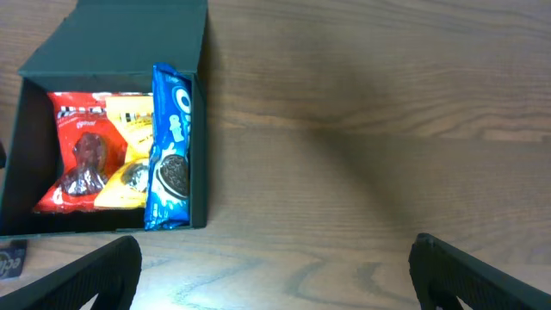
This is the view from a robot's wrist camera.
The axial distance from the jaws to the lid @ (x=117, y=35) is 33.4cm.
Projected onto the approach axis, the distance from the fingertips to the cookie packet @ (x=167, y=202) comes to 15.6cm.
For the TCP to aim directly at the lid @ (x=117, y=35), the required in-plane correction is 21.3cm left and 6.1cm up.
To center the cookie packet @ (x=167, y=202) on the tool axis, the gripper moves 10.4cm left and 8.6cm down.
